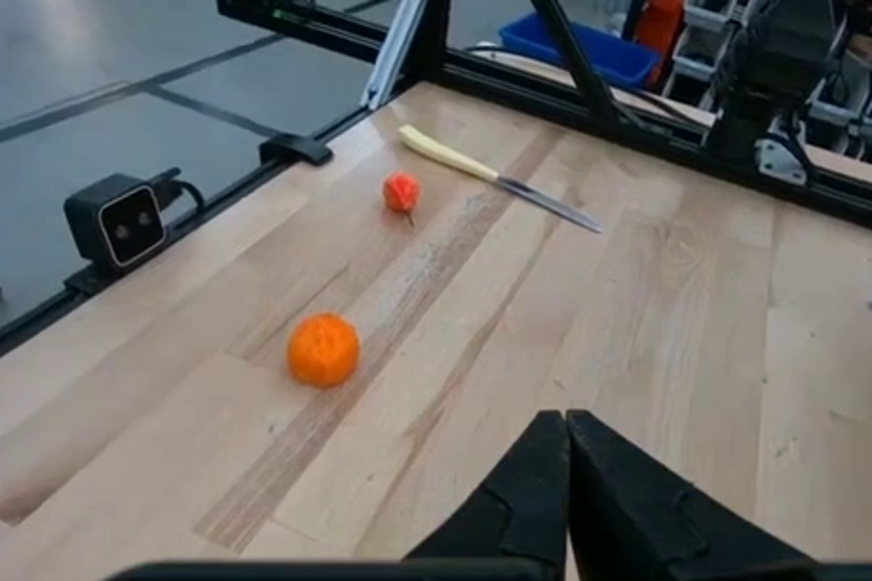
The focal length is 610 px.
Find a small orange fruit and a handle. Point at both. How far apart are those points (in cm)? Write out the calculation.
Small orange fruit: at (322, 346), depth ≈ 35.0 cm
Handle: at (415, 139), depth ≈ 58.3 cm
Gap in the image plane ≈ 19.2 cm
Depth gap = 58.3 - 35.0 = 23.3 cm
Straight-line distance = sqrt(gap in the image plane^2 + depth gap^2) = sqrt(19.2^2 + 23.3^2) = 30.2 cm
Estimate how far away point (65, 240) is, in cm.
160.7
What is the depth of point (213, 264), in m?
0.423
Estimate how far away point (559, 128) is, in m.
0.683
